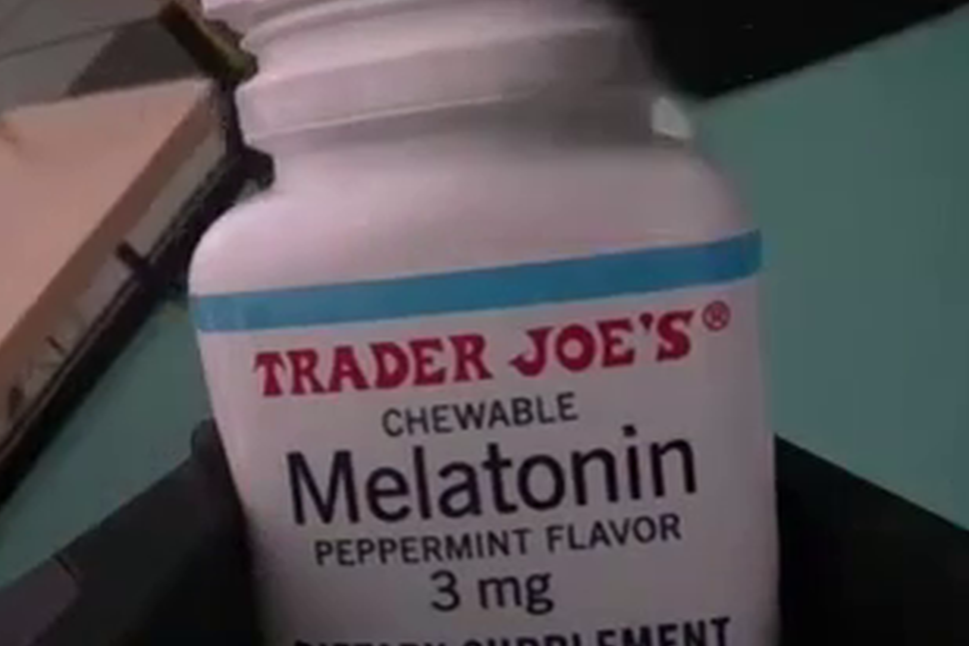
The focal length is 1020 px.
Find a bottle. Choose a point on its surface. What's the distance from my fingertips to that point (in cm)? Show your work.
Where the fingertips would meet: at (504, 479), depth ≈ 11.0 cm
Bottle: at (475, 293), depth ≈ 7.4 cm
Forward = object depth − fingertip depth = 7.4 − 11.0 = -3.6 cm
Right of the fingertips ≈ -0.5 cm
Down from the fingertips ≈ -2.0 cm
Straight-line distance = √(forward² + right² + down²) = √((-3.6)² + (-0.5)² + (-2.0)²) = 4.1 cm
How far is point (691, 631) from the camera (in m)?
0.076
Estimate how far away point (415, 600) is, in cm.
7.8
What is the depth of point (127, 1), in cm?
414.3
